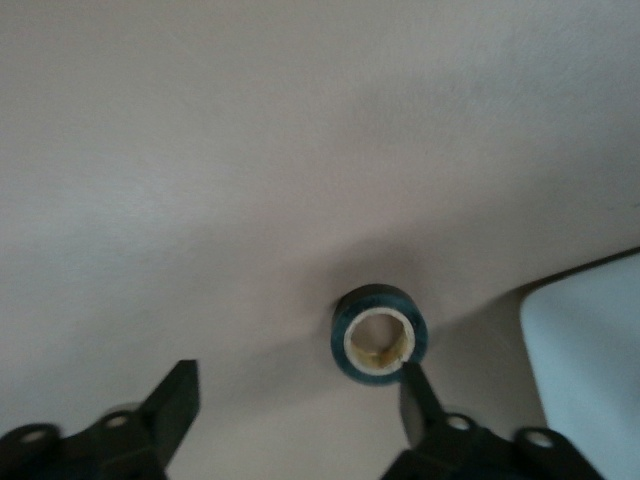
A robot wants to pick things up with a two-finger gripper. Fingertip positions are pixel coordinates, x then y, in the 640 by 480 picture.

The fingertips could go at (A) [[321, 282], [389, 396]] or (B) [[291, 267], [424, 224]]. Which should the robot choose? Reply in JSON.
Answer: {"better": "A", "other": "misses"}

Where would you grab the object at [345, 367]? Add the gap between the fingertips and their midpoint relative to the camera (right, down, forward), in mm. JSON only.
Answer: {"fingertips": [[312, 343], [442, 314]], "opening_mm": 73, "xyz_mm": [29, 46, 212]}

